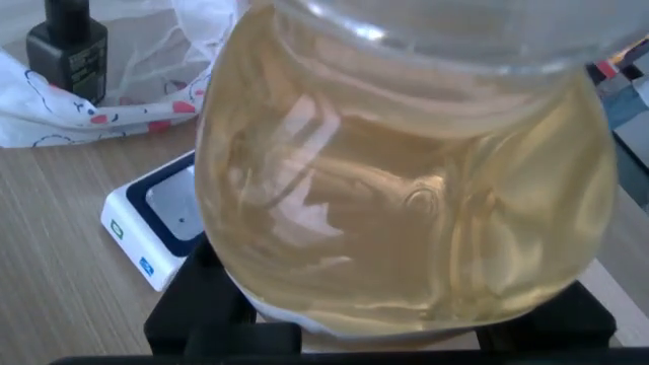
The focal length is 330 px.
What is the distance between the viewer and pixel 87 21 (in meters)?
0.29

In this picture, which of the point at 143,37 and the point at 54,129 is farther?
the point at 143,37

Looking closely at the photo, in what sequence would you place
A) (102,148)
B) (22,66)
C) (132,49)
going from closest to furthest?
(22,66)
(102,148)
(132,49)

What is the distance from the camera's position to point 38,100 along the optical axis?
11.54 inches

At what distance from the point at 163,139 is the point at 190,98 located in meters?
0.06

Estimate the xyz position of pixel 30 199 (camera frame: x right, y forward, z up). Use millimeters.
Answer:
(-272, 303, -16)

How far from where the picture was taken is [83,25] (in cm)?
29.4

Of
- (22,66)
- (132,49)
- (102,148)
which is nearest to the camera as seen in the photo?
(22,66)

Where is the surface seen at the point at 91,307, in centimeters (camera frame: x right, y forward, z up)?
(-20.3, 28.6, -11.0)

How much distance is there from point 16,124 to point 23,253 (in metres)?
0.12

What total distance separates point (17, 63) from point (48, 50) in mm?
28

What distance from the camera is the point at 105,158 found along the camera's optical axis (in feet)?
1.17

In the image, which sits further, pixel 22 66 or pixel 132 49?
pixel 132 49

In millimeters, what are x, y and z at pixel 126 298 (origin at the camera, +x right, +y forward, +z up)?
(-183, 303, -108)

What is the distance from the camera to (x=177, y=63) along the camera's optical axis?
1.561 ft

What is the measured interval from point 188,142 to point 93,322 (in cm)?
22.3

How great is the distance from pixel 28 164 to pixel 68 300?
14.0 centimetres

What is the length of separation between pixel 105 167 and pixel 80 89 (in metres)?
0.08

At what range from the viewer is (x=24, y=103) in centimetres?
29.8

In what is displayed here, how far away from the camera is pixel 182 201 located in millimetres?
314

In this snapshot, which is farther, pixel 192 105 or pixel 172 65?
pixel 172 65

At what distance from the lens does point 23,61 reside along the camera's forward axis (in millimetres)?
325

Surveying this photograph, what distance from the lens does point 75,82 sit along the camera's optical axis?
0.32 meters
